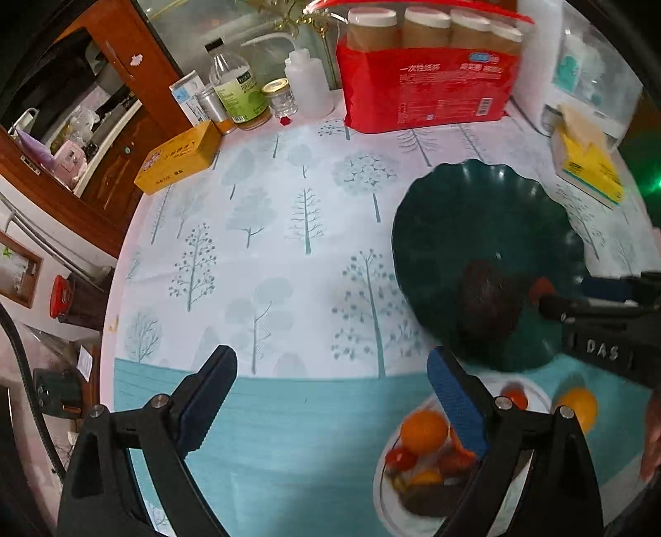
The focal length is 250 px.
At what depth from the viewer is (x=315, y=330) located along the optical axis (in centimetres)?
24.6

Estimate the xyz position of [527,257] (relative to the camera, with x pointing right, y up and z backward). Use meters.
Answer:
(0.218, 0.024, -0.216)

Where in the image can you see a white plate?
[382,496]

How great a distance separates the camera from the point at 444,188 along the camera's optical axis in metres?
0.256

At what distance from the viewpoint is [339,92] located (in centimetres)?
40.1

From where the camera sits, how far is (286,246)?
28.8cm

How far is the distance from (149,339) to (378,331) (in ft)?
1.003

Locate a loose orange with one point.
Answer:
[578, 405]

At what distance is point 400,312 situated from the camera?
23.5cm

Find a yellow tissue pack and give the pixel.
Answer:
(587, 165)

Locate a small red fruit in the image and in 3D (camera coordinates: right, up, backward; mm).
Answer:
(541, 287), at (206, -8, -183)

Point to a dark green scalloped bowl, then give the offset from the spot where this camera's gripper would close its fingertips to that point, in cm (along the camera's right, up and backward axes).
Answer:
[475,207], offset (16.9, 11.9, -11.9)

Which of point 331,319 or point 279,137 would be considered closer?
point 331,319

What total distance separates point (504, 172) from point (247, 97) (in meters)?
0.414

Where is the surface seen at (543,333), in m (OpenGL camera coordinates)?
(0.214, -0.054, -0.183)

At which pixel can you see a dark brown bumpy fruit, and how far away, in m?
(492, 302), 0.168 m

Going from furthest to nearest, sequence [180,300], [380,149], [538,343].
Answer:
1. [380,149]
2. [180,300]
3. [538,343]

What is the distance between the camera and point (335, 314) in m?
0.248

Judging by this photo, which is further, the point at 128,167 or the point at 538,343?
the point at 128,167

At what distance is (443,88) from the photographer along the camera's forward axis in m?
0.243

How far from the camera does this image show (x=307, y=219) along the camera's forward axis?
296 millimetres

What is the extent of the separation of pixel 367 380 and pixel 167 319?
10.43 inches

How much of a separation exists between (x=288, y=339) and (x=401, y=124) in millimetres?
332
